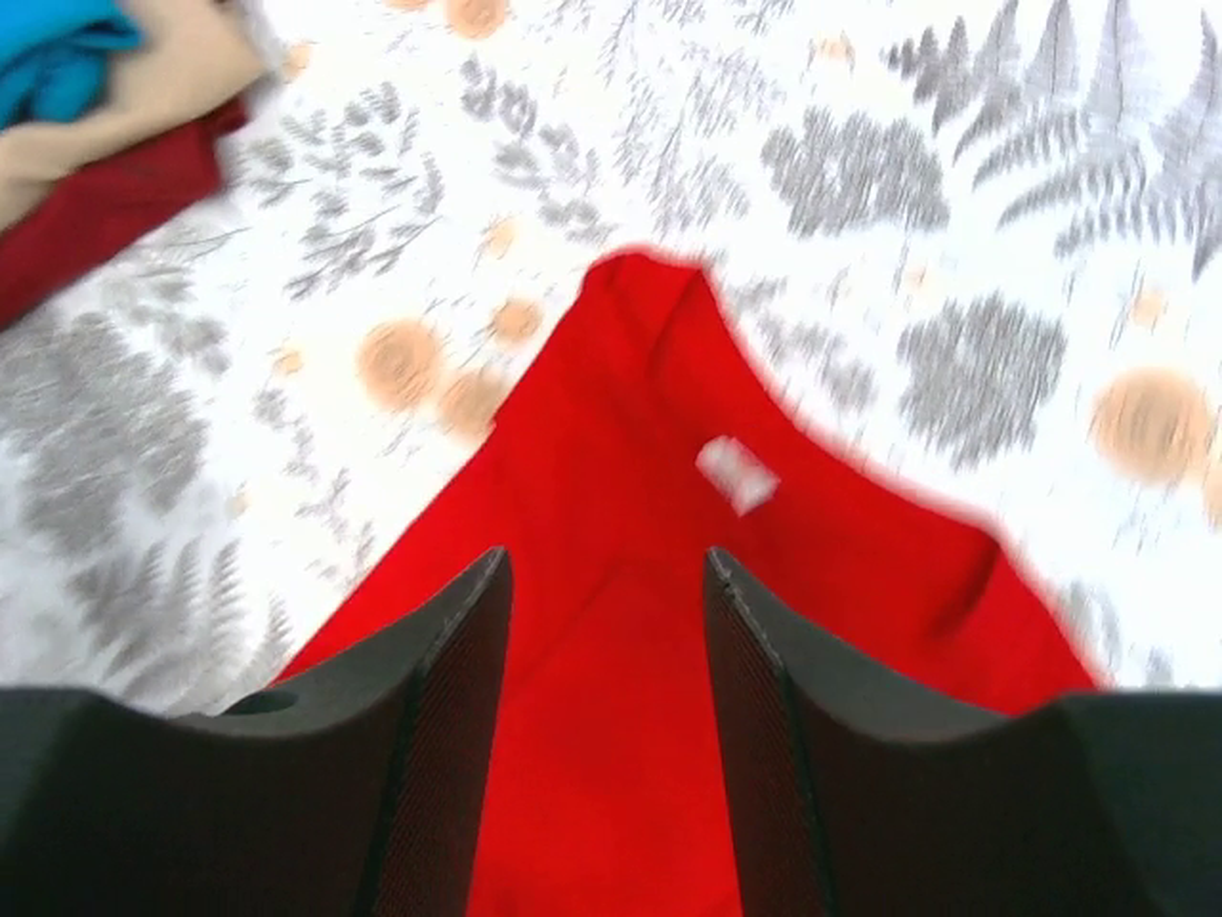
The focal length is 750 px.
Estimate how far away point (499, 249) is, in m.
0.314
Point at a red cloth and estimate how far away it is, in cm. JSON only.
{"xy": [111, 201], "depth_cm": 33.4}
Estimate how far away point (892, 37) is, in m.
0.288
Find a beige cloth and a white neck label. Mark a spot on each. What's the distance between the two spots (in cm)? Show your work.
Beige cloth: at (197, 58), depth ≈ 31.4 cm
White neck label: at (728, 463), depth ≈ 28.1 cm
Offset in the image plane ≈ 27.8 cm
Depth offset = 31.4 − 28.1 = 3.3 cm
Distance = √(offset in the image plane² + depth offset²) = √(27.8² + 3.3²) = 28.0 cm
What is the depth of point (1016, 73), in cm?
27.7
